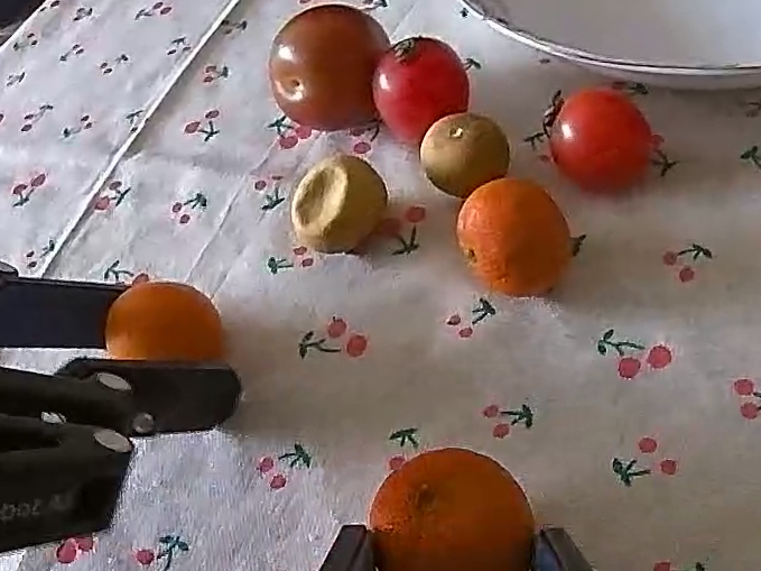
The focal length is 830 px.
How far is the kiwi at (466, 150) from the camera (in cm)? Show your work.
True span ~ 2.5 cm
Edge pixels: (426, 173), (502, 130)
Span in the image = sqrt((502 - 426)**2 + (173 - 130)**2) = 87 px
Depth = focal length * true span / span in the image = 830 * 2.5 / 87 = 23.9 cm
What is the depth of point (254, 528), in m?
0.199
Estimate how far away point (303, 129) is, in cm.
28.0
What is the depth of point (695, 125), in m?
0.245
